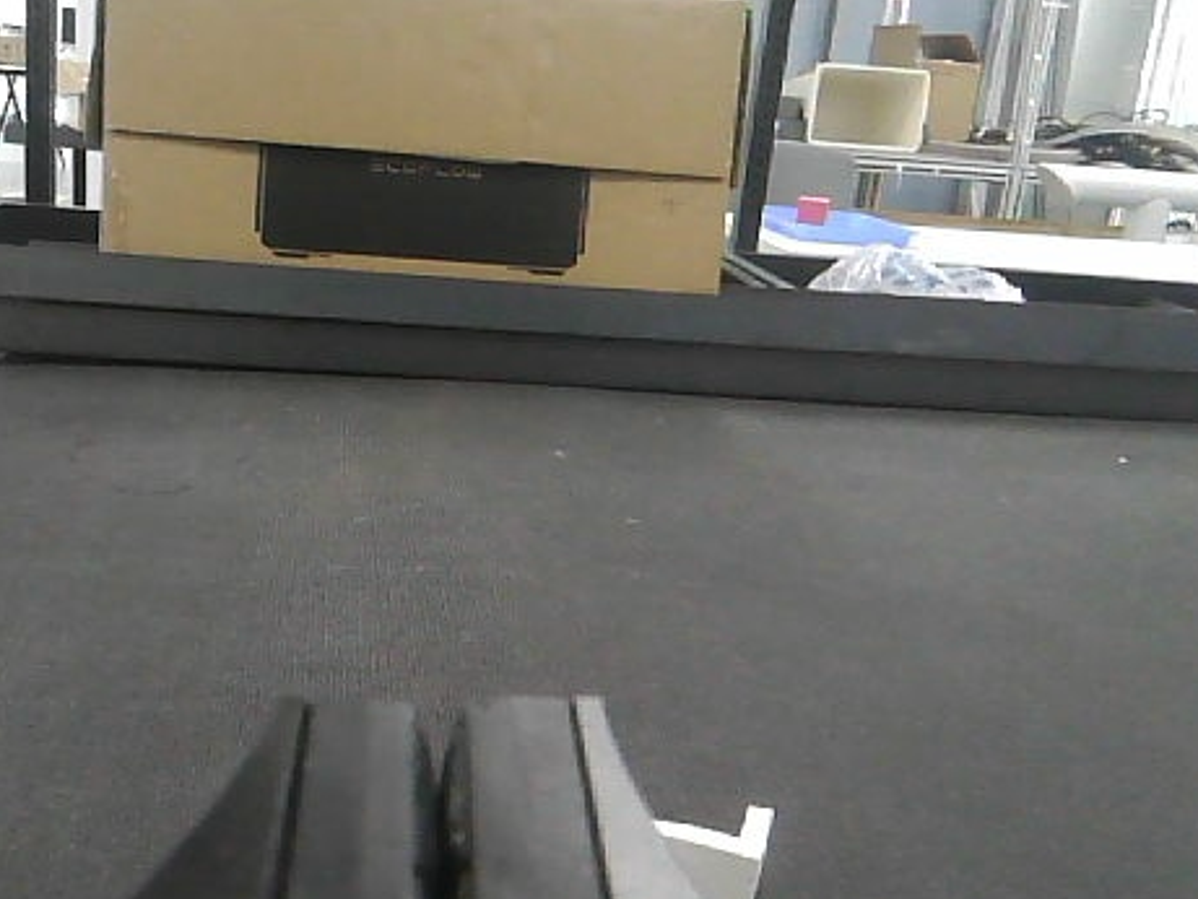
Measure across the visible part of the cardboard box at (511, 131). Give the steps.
Real size ≈ 45.5 cm
Edge pixels: (104, 97), (736, 150)
Size in pixels = √((736 - 104)² + (150 - 97)²) = 634 px
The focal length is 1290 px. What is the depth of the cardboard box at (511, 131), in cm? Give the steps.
Depth = focal length · real size / size in pixels = 1290 · 45.5 / 634 = 92.6 cm
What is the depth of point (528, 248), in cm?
94.2
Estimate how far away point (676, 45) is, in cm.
92.0
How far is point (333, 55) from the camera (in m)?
0.904
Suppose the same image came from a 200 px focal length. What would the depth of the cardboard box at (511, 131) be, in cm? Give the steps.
Depth = focal length · real size / size in pixels = 200 · 45.5 / 634 = 14.4 cm
